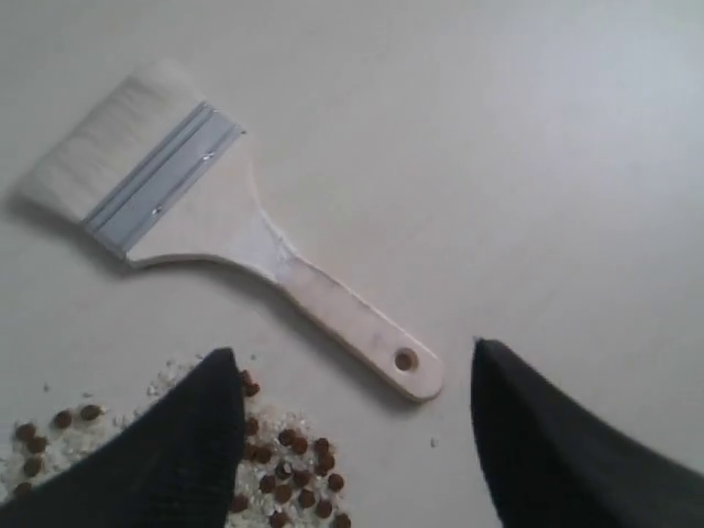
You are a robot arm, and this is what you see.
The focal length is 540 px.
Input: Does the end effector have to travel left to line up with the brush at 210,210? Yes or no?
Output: yes
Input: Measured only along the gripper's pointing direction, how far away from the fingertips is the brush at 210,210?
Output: 6.9 inches or so.
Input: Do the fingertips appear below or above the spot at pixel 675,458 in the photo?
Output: The fingertips appear above the spot at pixel 675,458 in the photo.
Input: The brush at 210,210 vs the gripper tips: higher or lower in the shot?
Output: The brush at 210,210 is higher in the shot.
